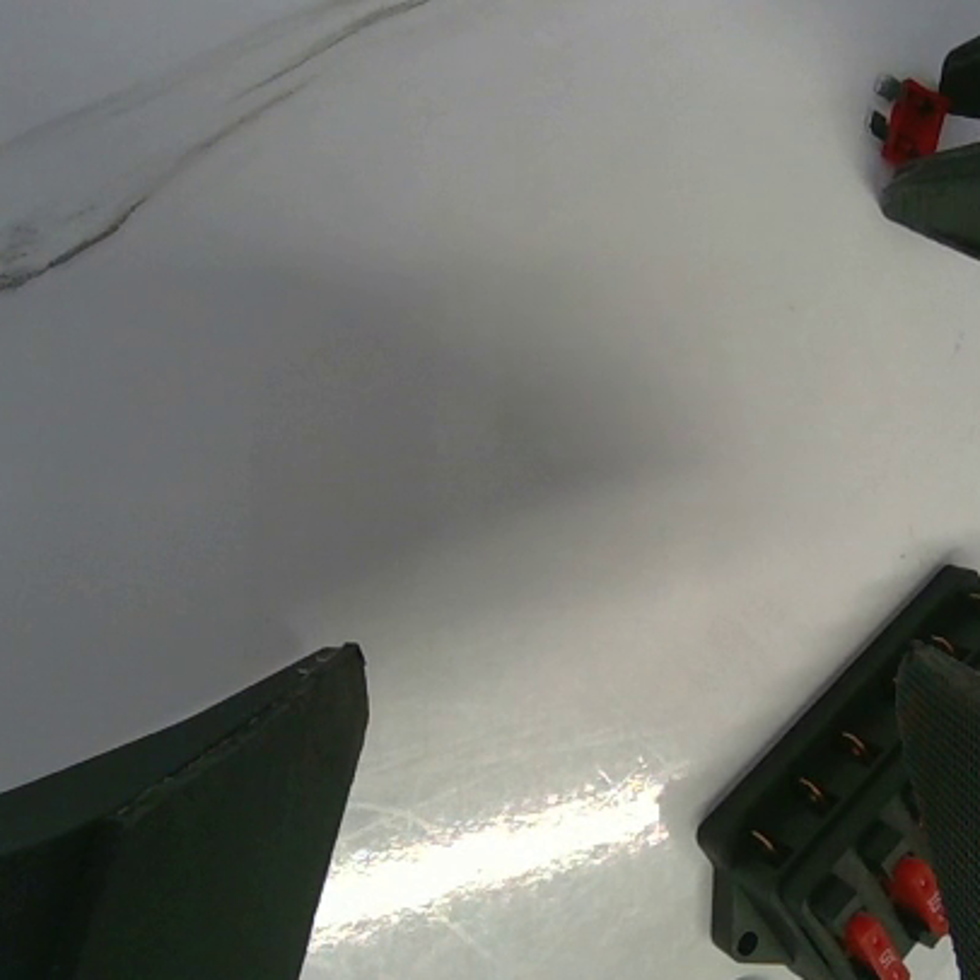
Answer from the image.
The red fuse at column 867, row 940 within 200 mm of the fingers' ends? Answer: Yep
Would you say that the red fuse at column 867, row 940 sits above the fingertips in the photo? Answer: Nope
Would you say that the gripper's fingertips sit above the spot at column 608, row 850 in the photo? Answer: Yep
